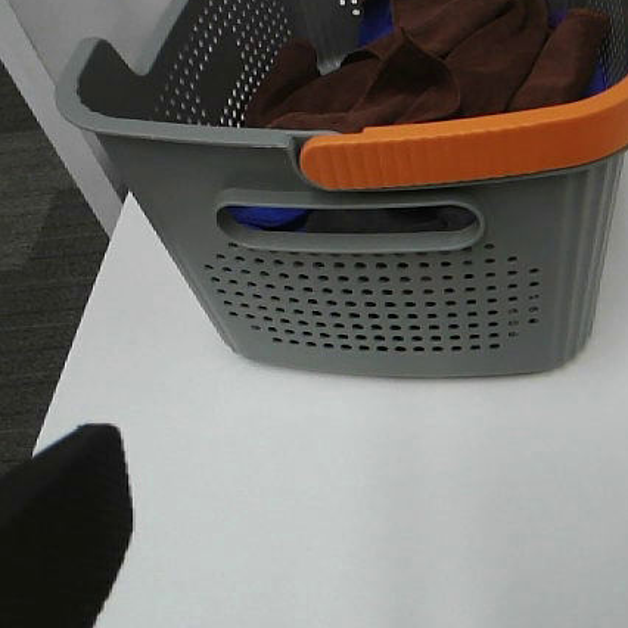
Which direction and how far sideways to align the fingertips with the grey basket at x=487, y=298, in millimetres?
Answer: Right by 42 mm
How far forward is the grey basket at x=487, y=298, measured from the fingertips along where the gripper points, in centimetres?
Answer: Roughly 23.2 cm
